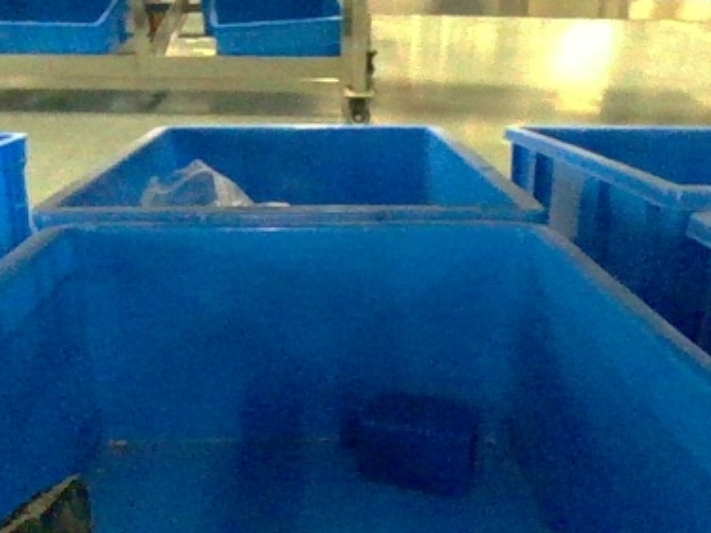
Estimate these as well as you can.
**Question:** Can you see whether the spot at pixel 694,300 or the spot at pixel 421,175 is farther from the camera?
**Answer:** I'd go with the spot at pixel 421,175.

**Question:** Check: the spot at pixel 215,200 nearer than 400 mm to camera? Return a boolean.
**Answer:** False

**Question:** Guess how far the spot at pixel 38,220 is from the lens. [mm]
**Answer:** Depth: 504 mm.

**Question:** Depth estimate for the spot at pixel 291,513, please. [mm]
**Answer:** The camera is 445 mm from the spot at pixel 291,513.

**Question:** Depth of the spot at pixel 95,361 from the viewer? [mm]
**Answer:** It's about 501 mm away.

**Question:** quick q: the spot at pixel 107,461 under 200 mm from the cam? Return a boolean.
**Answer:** False

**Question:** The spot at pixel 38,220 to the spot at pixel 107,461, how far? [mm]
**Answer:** I get 166 mm.

